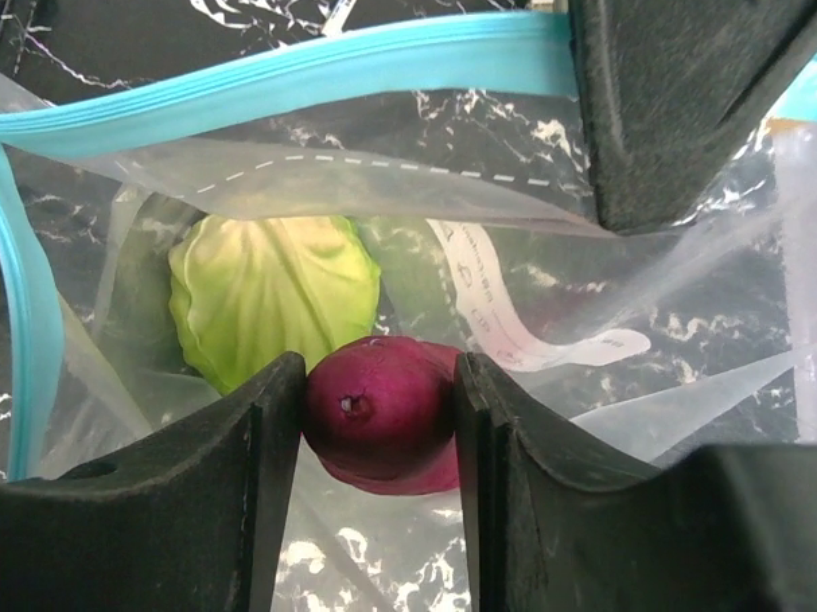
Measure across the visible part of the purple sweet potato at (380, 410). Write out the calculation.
True span ≈ 4.0 cm
Edge pixels: (379, 494), (382, 336)
Apparent span = √((382 − 379)² + (494 − 336)²) = 158 px
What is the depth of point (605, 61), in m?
0.082
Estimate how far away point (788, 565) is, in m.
0.032
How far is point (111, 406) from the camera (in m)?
0.269
